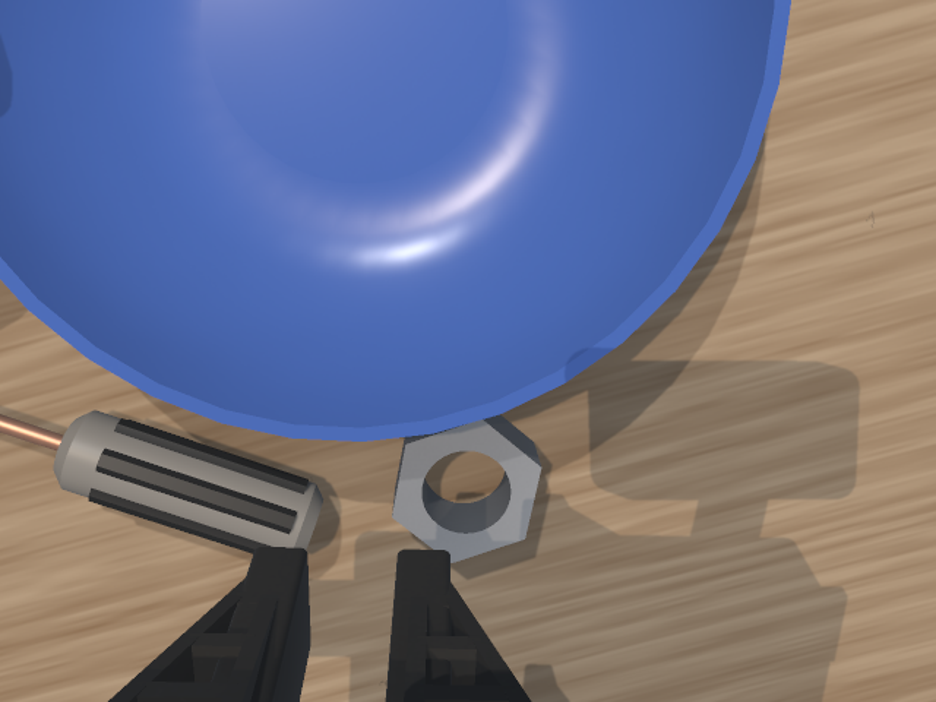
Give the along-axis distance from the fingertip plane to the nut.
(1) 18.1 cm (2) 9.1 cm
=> 2
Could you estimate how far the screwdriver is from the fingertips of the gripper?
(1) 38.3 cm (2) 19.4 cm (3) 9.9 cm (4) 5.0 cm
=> 3
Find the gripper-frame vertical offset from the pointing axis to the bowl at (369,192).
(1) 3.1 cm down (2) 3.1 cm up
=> 2
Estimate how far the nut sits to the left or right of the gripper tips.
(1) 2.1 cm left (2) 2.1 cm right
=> 2
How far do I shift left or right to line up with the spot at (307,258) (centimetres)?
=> 1.9 cm left.
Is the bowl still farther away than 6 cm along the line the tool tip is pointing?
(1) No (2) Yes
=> 2
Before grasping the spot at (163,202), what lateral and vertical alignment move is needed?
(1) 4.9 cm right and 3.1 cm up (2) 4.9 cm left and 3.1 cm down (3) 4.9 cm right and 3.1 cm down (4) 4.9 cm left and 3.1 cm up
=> 4
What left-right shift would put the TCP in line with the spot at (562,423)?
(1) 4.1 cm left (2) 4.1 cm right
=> 2
